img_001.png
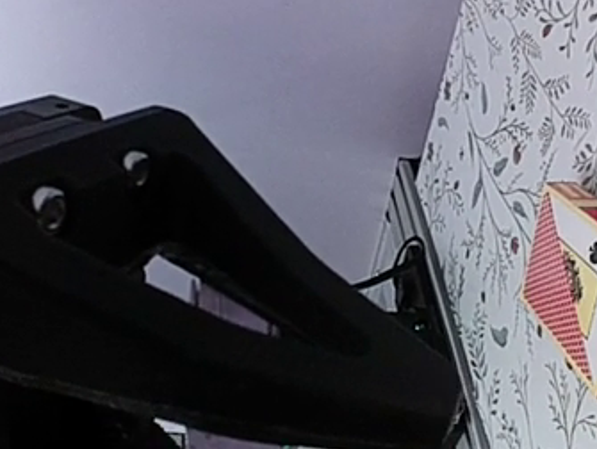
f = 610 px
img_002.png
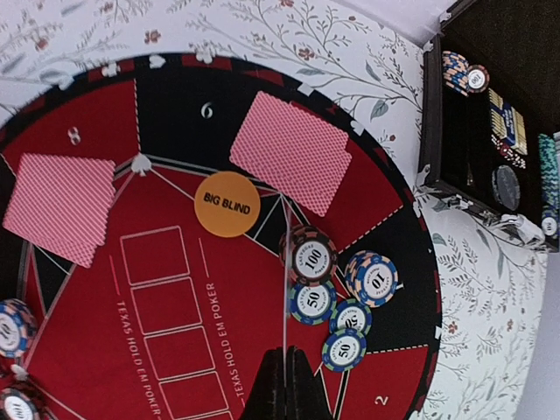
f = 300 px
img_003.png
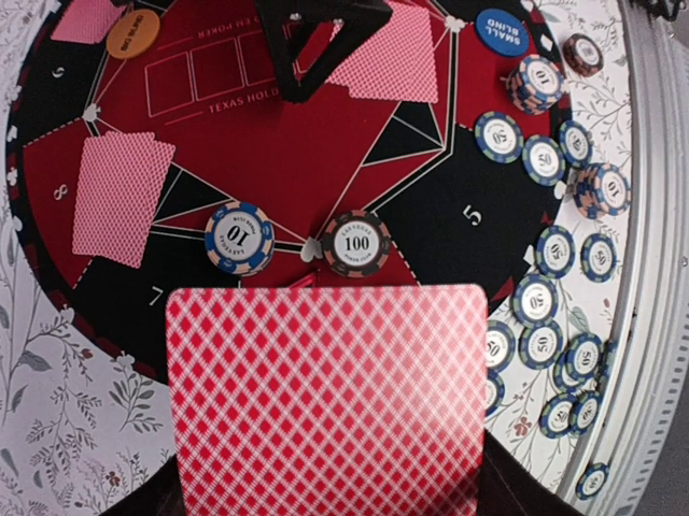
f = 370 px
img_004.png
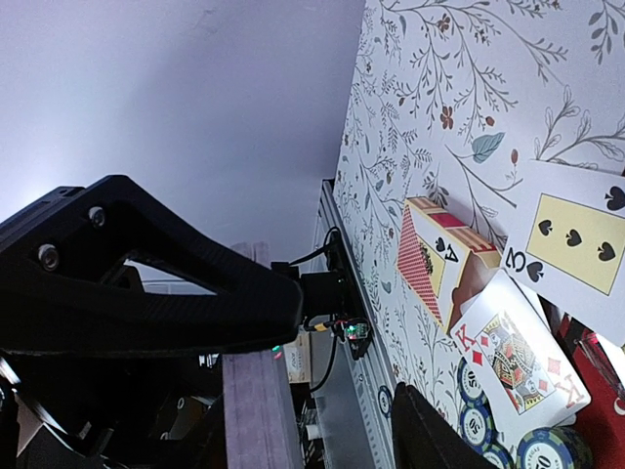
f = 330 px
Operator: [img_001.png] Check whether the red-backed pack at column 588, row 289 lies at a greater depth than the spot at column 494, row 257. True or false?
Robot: False
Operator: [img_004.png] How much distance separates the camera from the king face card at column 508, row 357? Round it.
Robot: 6 inches
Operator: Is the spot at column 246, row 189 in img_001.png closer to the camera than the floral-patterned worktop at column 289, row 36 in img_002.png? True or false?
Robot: True
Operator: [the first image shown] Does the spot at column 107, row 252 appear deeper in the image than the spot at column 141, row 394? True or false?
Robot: True
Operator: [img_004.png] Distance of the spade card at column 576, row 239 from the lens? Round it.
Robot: 5 inches
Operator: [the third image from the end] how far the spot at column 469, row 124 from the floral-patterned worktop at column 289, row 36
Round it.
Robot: 9 inches
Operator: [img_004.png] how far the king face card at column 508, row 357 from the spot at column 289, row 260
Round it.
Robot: 25 inches
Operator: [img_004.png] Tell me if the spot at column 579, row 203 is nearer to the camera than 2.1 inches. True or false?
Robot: False
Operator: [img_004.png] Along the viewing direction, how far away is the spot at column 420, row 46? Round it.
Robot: 10 inches
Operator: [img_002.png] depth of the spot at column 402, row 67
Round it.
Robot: 12 inches
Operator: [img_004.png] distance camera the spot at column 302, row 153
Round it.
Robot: 22 inches
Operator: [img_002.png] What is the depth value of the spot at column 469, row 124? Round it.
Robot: 12 inches
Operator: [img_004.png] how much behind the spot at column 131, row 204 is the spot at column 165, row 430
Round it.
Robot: 1 inch
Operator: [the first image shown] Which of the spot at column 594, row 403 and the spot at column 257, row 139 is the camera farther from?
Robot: The spot at column 257, row 139
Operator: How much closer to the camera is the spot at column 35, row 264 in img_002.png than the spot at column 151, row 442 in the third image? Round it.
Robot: 2 inches
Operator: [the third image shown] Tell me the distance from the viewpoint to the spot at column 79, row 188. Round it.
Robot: 9 inches
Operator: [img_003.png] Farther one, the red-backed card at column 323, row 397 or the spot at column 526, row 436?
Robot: The spot at column 526, row 436
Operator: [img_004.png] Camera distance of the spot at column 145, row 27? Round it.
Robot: 14 inches
